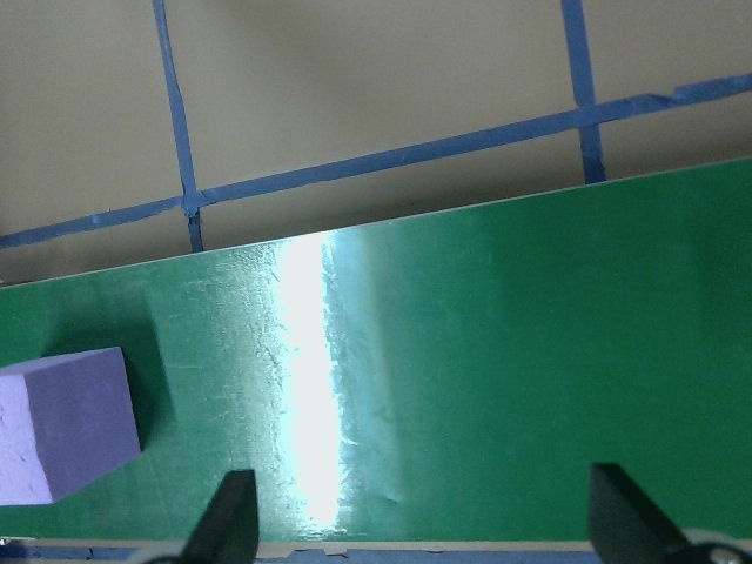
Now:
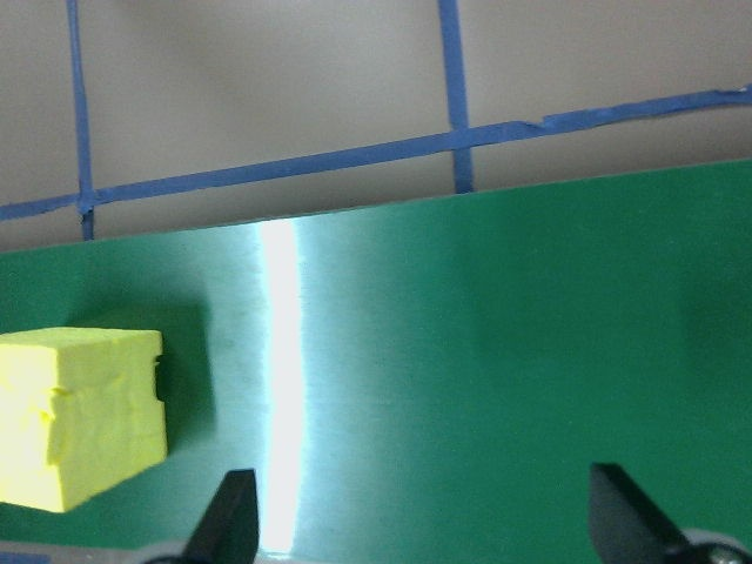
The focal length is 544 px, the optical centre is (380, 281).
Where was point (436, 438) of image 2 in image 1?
[614, 417]
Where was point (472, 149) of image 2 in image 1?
[601, 126]
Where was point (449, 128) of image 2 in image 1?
[574, 106]
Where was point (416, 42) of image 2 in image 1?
[534, 19]
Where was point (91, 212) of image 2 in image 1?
[197, 213]
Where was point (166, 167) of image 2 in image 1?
[273, 163]
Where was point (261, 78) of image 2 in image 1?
[369, 66]
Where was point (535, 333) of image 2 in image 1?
[714, 309]
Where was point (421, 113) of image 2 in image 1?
[543, 92]
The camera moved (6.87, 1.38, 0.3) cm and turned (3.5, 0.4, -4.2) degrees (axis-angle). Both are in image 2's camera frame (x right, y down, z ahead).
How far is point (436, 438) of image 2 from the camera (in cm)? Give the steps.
Same point in image 1: (614, 417)
Lens distortion: small
Corrected for the turn = (614, 417) rotated by (-3.5, -0.4, 4.2) degrees = (602, 469)
Shift in x = 602 - 436 = 166 px
Pixels from centre = 602 - 380 = 222 px
Depth = (focal length · move right - pixels from centre · move ahead) / shift = (544 · 6.87 - 222 · 0.3) / 166 = (3737.28 - 66.6) / 166 = 3670.68 / 166 = 22.1 cm
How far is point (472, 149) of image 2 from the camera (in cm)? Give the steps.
Same point in image 1: (601, 126)
Lens distortion: small
Corrected for the turn = (601, 126) rotated by (-3.5, -0.4, 4.2) degrees = (603, 178)
Shift in x = 603 - 472 = 131 px
Pixels from centre = 603 - 380 = 223 px
Depth = (focal length · move right - pixels from centre · move ahead) / shift = (544 · 6.87 - 223 · 0.3) / 131 = (3737.28 - 66.9) / 131 = 3670.38 / 131 = 28.0 cm
